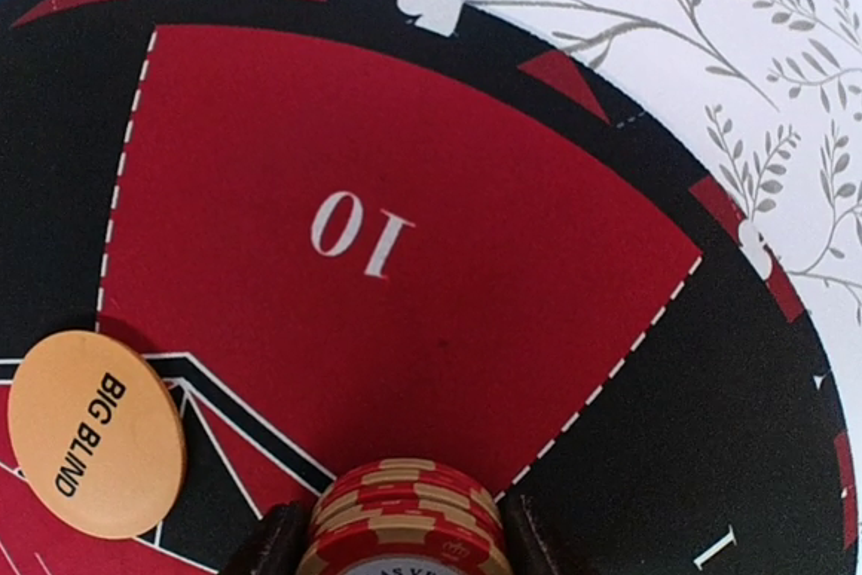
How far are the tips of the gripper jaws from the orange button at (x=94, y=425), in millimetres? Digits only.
70
